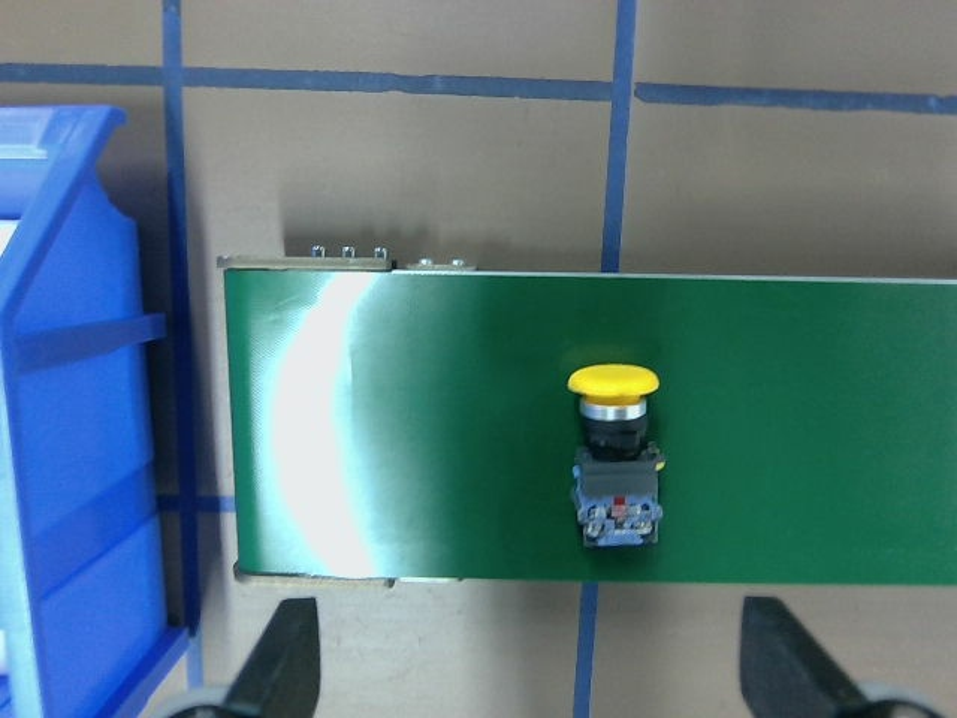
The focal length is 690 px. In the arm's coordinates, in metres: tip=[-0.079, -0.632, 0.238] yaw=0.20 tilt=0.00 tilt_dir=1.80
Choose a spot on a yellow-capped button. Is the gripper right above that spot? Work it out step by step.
Yellow-capped button: pixel (609, 385)
Where the gripper would land: (511, 442)
Error right in the picture ≈ 0.045 m
Error up in the picture ≈ 0.030 m
Picture right, in the arm's axes = (cos(yaw), sin(yaw)) = (cos(0.20), sin(0.20)) = (0.980, 0.199)
Picture up, in the arm's axes = (-sin(yaw), cos(yaw)) = (-0.199, 0.980)
Move = error right × picture right + error up × picture up = 0.045 × (0.980, 0.199) + 0.030 × (-0.199, 0.980) = (0.038, 0.038) m
New position = tip + move = (-0.079, -0.632) + (0.038, 0.038) = (-0.041, -0.594) m
Length of the move = √(0.038² + 0.038²) = 0.054 m
Lined up (within 0.02 m)? 0.054 ≥ 0.02, so no
